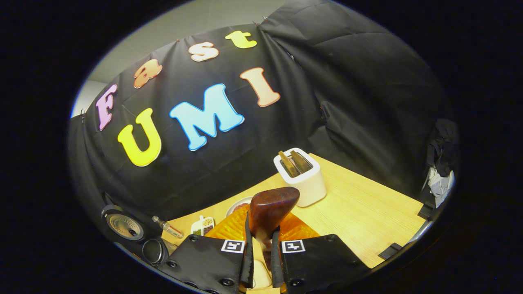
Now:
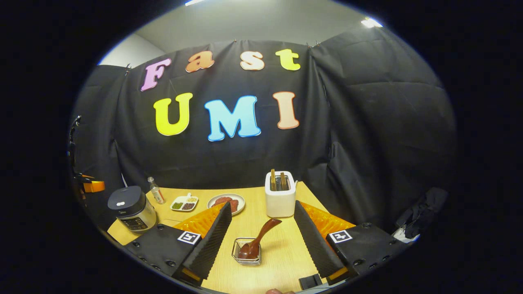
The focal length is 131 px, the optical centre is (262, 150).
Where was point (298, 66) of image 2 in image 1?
[254, 42]
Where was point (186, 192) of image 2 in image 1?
[197, 216]
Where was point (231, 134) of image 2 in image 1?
[213, 134]
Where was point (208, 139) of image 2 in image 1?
[190, 149]
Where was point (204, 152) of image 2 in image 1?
[192, 165]
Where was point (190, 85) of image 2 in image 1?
[145, 100]
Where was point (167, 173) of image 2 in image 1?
[168, 204]
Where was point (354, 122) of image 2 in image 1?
[335, 77]
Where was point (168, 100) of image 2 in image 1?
[129, 127]
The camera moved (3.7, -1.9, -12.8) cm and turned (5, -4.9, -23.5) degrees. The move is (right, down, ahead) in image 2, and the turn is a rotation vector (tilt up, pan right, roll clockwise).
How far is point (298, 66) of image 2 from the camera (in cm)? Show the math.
In image 1: (254, 42)
Lens distortion: too large to triangulate
Depth by eye ≈ 85.0 cm
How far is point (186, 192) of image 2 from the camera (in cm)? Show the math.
In image 1: (197, 216)
Lens distortion: too large to triangulate
Depth by eye ≈ 75.6 cm
